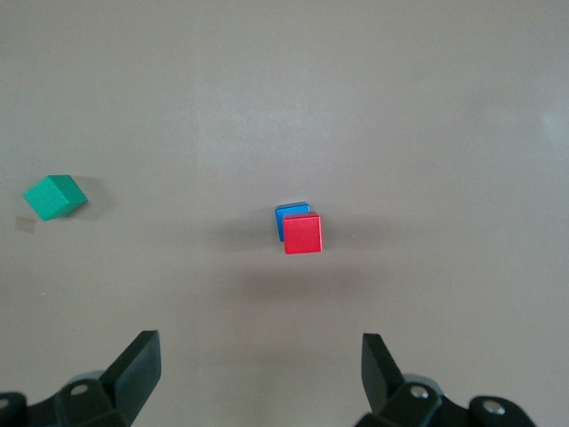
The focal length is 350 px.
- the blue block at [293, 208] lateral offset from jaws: 2.4 centimeters to the right
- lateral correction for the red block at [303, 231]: 3.5 centimeters to the right
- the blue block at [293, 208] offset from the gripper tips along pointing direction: 34.9 centimeters
